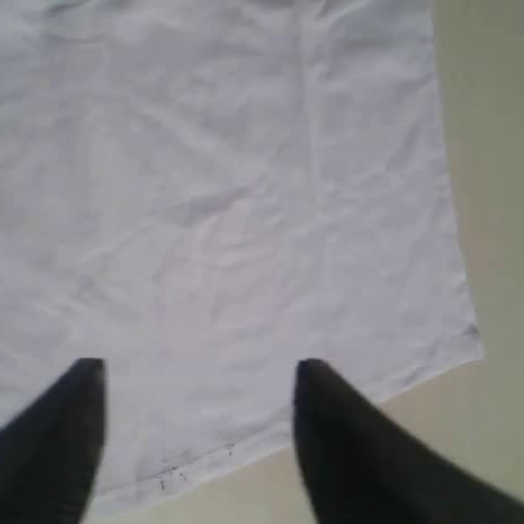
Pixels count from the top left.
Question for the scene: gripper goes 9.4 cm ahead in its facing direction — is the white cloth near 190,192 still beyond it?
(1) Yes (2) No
1

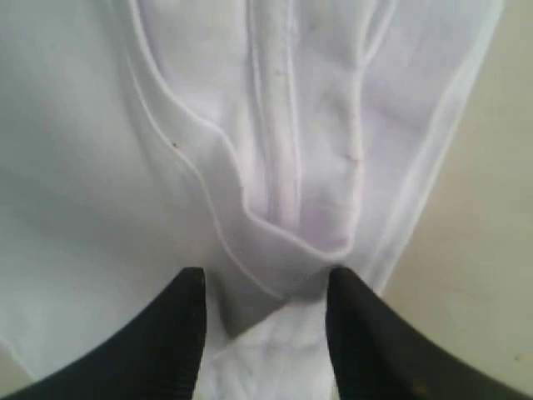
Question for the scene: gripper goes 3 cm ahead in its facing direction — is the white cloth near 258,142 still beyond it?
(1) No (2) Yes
1

